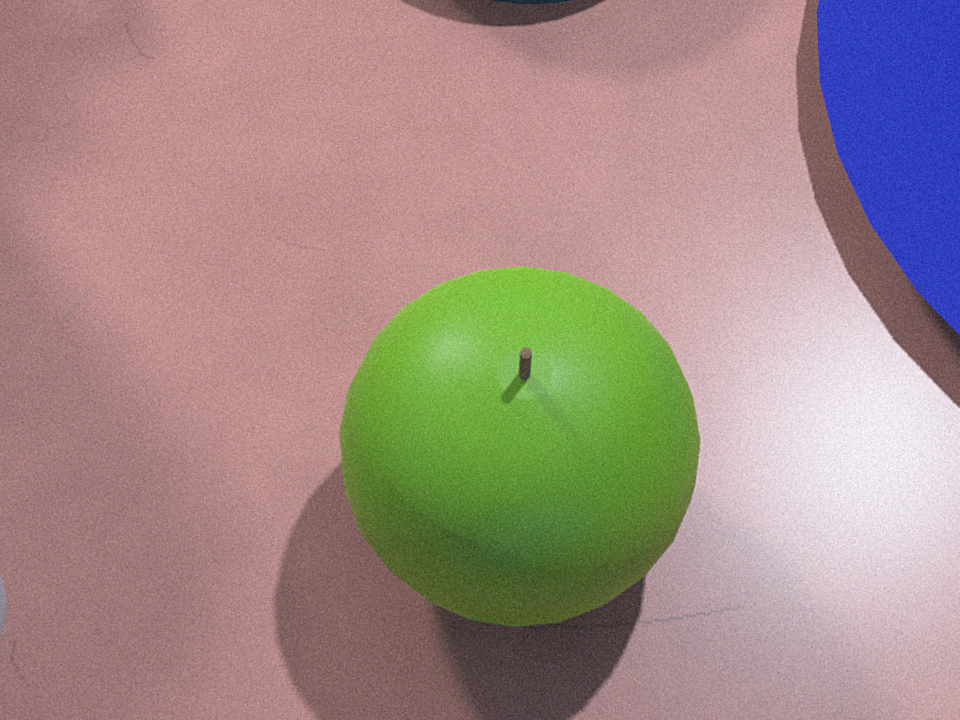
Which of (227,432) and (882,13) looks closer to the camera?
(227,432)

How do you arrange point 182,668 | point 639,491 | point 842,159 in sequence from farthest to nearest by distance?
point 842,159 > point 182,668 > point 639,491

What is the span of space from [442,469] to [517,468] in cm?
1.6

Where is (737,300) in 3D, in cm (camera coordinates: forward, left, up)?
(52.0, -6.4, 1.5)

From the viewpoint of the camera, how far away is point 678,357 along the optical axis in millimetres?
513

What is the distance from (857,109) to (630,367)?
0.13 m

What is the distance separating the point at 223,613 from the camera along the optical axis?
1.584 feet

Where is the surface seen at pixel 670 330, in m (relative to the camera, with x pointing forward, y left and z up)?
(0.516, -0.047, 0.007)

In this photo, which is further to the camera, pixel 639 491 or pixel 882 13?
pixel 882 13

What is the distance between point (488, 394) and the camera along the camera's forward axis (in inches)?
16.84

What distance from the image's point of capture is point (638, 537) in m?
0.44

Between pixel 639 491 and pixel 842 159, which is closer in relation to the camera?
pixel 639 491

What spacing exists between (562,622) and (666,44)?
164mm

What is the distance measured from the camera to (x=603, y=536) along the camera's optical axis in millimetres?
431

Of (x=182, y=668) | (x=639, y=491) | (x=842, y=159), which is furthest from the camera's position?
(x=842, y=159)

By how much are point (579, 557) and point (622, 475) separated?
1.9 cm

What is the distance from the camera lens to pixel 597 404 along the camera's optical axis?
42.9 cm

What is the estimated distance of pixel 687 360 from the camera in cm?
51.3

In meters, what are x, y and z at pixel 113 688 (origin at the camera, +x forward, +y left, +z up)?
(0.475, 0.084, -0.075)

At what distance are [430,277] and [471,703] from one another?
0.11 m

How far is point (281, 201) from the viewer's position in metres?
0.53

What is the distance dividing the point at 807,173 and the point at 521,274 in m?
0.12

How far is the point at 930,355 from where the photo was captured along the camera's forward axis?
51.4 centimetres
